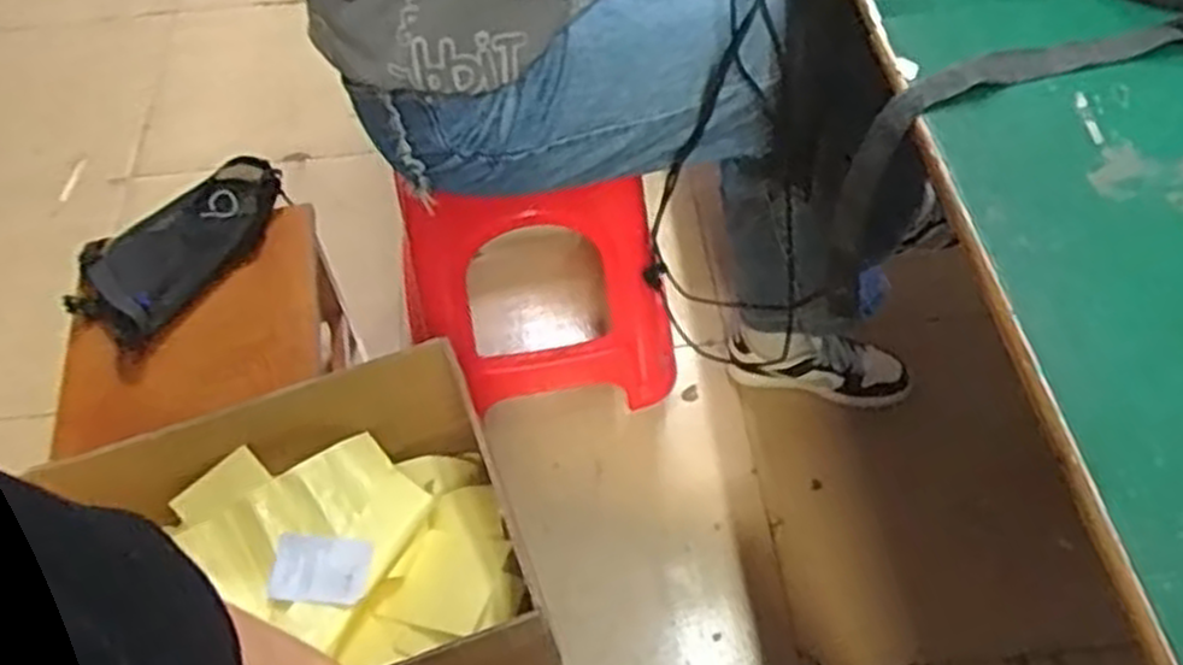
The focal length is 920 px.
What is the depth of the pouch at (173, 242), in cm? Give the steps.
Endpoints: (86, 320), (267, 159)
Actual size ≈ 30.4 cm
Size in the image = √((267 − 86)² + (320 − 159)²) = 242 px
Depth = focal length × actual size ÷ size in the image = 920 × 30.4 ÷ 242 = 115.6 cm
